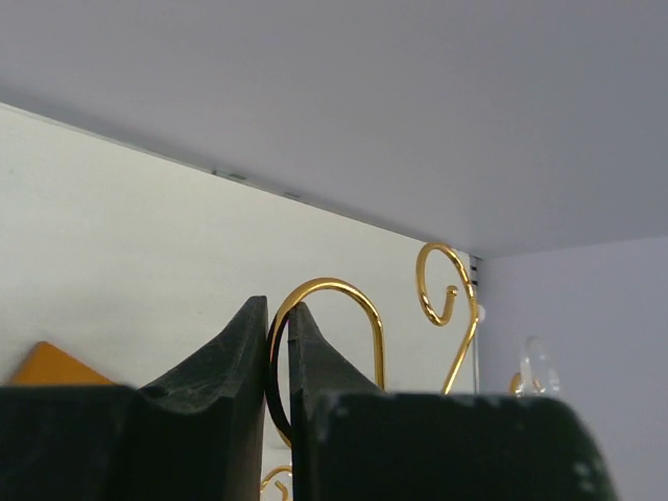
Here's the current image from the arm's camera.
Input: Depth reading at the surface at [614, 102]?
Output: 15.2 inches.
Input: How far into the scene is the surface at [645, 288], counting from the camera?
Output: 31.0 inches.
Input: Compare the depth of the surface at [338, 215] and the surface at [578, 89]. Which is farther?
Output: The surface at [338, 215].
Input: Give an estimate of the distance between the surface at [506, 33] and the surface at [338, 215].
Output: 15.3 inches.
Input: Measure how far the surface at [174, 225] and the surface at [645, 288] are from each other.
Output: 29.9 inches.
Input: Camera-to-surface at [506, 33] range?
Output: 12.0 inches.
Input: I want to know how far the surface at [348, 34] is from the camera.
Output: 12.0 inches.
